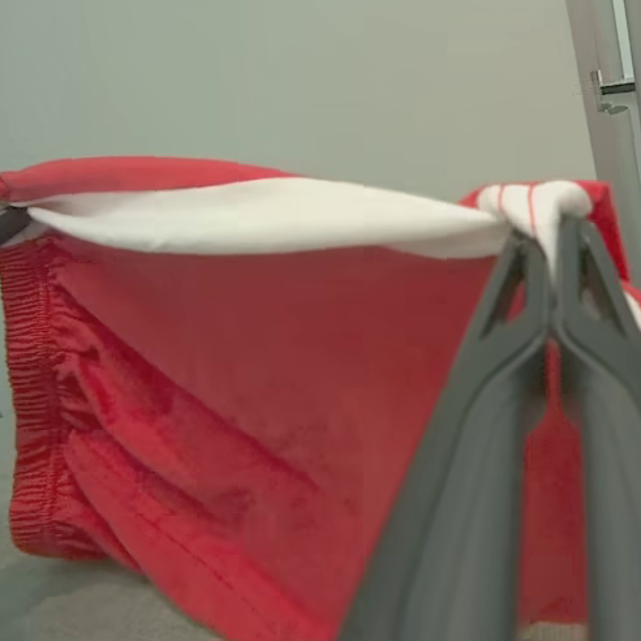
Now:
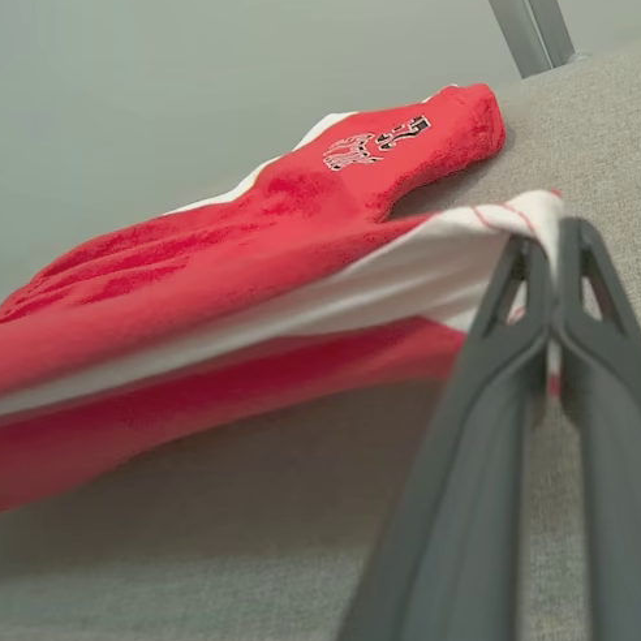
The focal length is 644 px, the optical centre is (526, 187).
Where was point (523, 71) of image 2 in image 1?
hidden
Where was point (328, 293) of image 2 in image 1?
moved
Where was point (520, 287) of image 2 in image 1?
on the gripper
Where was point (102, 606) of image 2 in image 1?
out of view
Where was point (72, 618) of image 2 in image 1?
out of view
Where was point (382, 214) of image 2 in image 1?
out of view
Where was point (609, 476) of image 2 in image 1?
on the gripper
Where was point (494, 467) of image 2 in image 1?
on the gripper
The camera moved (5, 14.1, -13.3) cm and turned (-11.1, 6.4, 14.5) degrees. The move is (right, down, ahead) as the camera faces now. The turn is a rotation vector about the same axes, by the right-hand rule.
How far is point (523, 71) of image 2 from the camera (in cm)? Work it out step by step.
Same point in image 1: hidden, so can't triangulate
Estimated depth ≈ 78.2 cm
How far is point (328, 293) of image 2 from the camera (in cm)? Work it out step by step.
Same point in image 1: it moved, so can't triangulate
Estimated depth ≈ 12.1 cm
